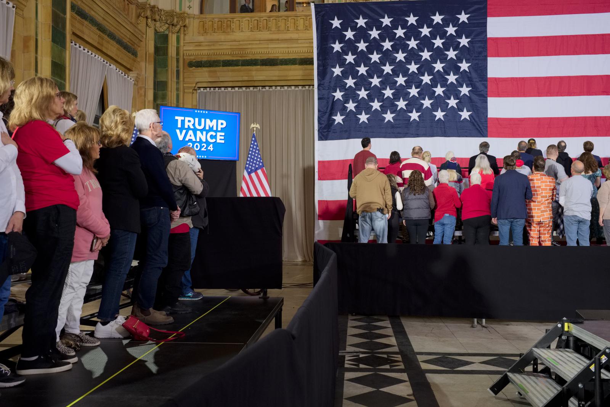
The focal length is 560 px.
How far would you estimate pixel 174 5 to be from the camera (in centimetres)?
1307

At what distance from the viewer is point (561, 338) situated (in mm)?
3795

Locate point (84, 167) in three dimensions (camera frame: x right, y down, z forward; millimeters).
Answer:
(-1301, -211, 3328)

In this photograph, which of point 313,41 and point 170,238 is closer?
point 170,238

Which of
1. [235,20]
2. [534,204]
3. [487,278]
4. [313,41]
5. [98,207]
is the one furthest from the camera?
[235,20]

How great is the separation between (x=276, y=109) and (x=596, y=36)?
23.0 feet

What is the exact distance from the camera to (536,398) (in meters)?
3.28

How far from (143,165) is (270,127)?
1006 centimetres

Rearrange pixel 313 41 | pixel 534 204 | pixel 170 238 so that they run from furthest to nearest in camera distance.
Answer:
pixel 313 41 > pixel 534 204 > pixel 170 238

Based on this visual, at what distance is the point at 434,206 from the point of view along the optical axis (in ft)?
26.5

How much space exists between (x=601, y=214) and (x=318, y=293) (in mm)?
6530

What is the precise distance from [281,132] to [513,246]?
8638 mm

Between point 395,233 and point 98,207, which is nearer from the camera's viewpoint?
point 98,207

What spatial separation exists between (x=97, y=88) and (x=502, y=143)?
7.51 m

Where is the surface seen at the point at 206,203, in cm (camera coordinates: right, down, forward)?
(-101, 0, 576)

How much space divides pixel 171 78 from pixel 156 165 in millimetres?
9717

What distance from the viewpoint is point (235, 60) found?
13266 millimetres

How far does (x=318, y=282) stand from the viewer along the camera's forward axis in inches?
100.0

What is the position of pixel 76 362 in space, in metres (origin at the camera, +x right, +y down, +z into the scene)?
(-1.24, 0.86, 3.06)

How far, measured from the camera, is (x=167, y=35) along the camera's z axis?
13039mm

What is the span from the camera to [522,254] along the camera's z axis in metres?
5.95

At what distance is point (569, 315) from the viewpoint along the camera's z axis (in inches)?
235
